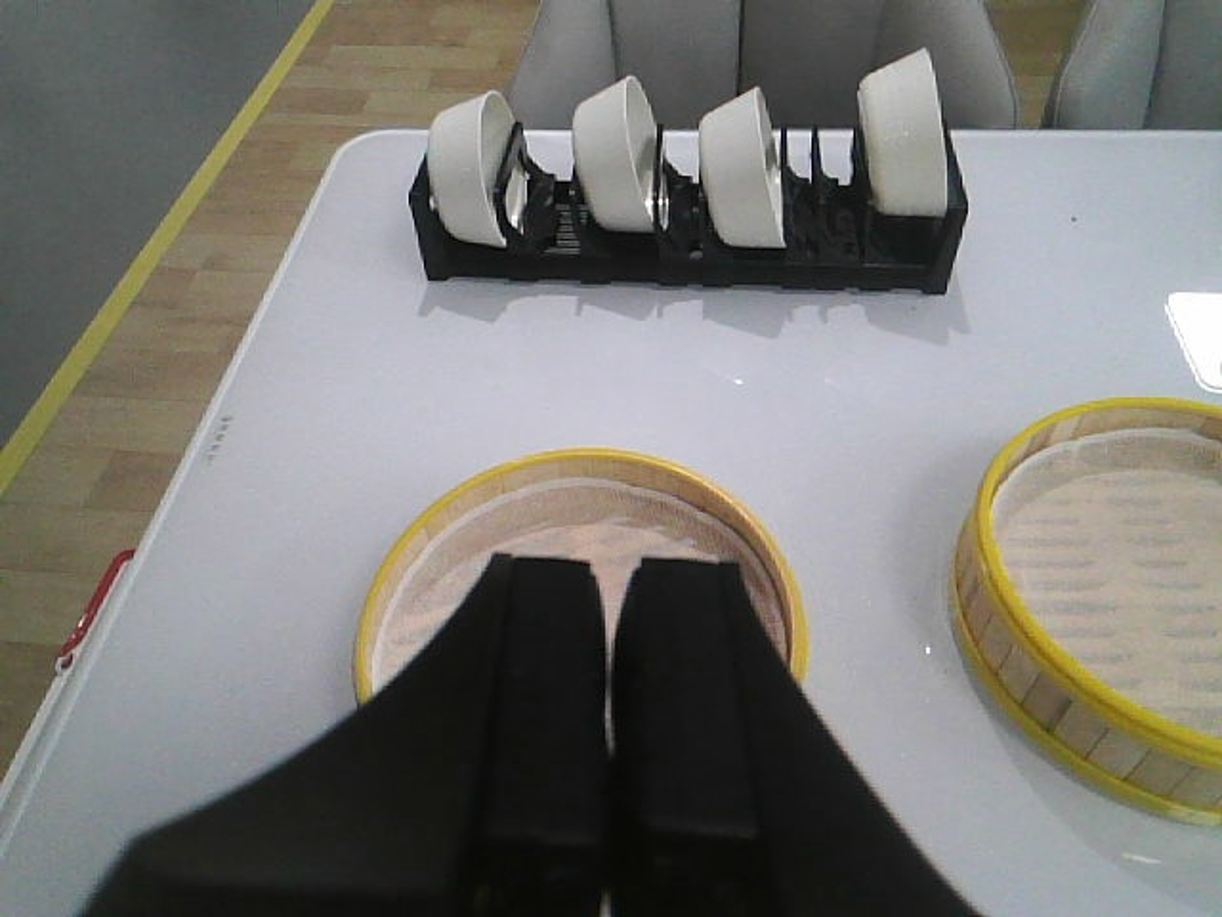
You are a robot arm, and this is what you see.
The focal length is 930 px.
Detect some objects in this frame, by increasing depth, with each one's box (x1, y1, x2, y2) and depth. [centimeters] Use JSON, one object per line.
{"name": "round yellow-rimmed basket", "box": [953, 399, 1222, 825], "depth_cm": 50.8}
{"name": "round yellow-rimmed basket", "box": [353, 449, 808, 701], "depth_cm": 55.1}
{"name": "white cup", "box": [857, 48, 947, 216], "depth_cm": 64.1}
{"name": "white cup", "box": [699, 88, 785, 248], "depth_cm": 65.7}
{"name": "white cup", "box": [573, 76, 657, 233], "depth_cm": 67.7}
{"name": "white cup", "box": [426, 92, 527, 248], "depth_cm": 68.3}
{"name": "black dish rack", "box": [409, 124, 968, 294], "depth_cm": 72.6}
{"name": "gray chair", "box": [1044, 0, 1222, 130], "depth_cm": 90.2}
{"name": "gray chair", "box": [508, 0, 1018, 128], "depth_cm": 96.4}

